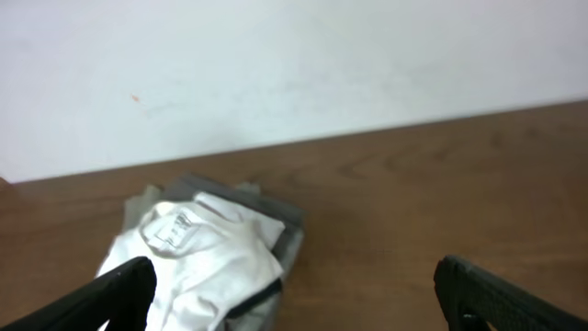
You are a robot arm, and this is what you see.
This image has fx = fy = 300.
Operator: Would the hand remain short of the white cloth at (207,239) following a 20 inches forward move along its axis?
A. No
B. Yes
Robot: A.
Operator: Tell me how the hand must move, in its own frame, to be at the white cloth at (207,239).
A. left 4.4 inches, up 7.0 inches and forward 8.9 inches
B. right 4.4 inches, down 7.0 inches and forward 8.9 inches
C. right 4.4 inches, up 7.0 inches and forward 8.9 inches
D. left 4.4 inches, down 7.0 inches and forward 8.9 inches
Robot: D.
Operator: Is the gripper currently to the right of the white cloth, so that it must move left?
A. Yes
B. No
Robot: A.
